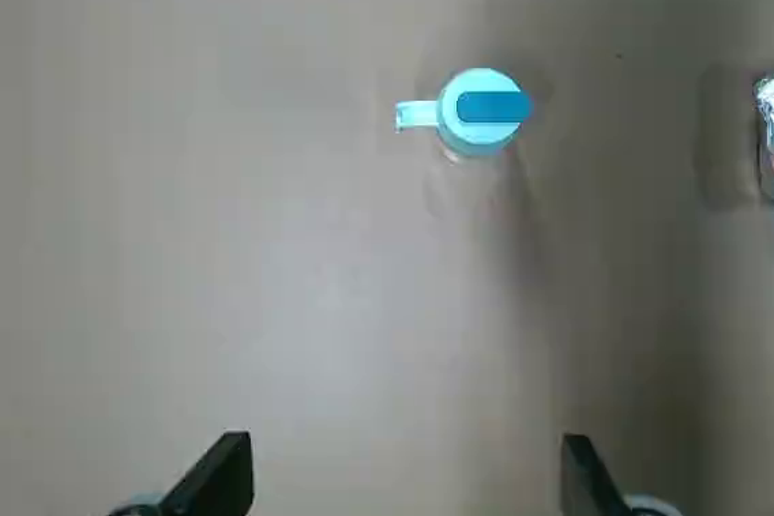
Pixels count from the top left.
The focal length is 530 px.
In the wrist camera view, aligning the jaws with the bottle at pixel (478, 112) takes a move of 3 centimeters to the right and 14 centimeters up.
The bottle at pixel (478, 112) lies ahead of the gripper tips, along the gripper axis, by 25 centimeters.
